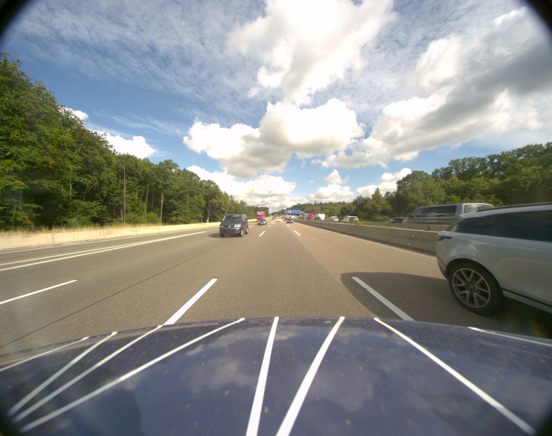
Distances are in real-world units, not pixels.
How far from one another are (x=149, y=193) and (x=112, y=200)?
1123 cm

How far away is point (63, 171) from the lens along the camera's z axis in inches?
1368

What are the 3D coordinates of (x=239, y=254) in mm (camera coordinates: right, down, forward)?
(-1734, 1592, 9061)

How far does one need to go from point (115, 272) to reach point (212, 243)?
720cm

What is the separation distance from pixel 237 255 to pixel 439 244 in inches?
287

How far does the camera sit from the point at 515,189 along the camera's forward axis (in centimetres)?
3796

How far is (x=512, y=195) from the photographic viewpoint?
125 ft

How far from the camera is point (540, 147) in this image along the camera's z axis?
58.2 metres

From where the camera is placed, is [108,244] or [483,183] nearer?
[108,244]

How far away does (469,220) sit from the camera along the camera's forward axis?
3.63 m

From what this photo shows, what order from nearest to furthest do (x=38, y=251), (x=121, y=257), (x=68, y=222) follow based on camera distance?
(x=121, y=257) → (x=38, y=251) → (x=68, y=222)

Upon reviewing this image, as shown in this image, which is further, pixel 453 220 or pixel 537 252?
pixel 453 220

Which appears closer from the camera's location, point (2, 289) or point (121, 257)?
point (2, 289)

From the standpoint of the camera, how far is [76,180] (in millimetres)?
40392

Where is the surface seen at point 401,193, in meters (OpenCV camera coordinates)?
(48.98, -10.50, 76.32)

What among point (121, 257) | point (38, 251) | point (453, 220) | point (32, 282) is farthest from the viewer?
point (38, 251)

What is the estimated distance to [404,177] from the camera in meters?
78.8

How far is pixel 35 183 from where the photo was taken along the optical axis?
1162 inches

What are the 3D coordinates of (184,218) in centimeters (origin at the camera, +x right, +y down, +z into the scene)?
(-3628, -64, 7623)

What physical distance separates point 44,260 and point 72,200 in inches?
1761

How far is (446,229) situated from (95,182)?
2270 inches

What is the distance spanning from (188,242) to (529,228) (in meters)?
15.1

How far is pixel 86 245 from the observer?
13787 mm
